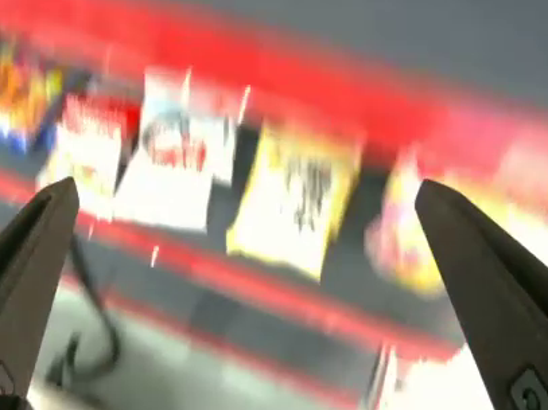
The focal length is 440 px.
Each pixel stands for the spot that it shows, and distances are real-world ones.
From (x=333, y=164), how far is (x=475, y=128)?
418 mm

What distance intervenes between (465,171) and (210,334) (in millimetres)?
811

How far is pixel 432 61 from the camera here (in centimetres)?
23.2

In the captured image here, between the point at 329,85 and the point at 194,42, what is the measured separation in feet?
0.246

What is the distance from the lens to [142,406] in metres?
0.969

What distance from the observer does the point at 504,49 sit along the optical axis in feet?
0.793

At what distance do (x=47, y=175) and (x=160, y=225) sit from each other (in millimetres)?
194

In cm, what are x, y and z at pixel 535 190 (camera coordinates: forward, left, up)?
(24.3, -13.0, 0.7)

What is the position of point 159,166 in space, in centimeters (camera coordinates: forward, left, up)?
(62.1, 16.6, 5.6)

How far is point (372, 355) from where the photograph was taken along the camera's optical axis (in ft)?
3.219

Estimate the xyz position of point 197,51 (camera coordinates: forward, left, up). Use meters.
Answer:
(0.236, 0.042, 0.083)

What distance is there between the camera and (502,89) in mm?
229

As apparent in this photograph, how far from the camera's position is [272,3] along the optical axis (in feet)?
0.787

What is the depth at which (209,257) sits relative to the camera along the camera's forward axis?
1.999 ft

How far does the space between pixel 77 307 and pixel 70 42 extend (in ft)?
3.044

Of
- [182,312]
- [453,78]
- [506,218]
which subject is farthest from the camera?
[182,312]

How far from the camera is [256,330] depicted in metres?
0.968

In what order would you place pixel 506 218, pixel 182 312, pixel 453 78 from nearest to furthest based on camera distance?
pixel 453 78
pixel 506 218
pixel 182 312

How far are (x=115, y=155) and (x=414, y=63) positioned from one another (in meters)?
0.488

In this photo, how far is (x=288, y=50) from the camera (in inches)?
9.01

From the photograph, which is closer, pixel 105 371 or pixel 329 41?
pixel 329 41

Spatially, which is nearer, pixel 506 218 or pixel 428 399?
pixel 506 218

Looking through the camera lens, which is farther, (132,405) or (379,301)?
(132,405)
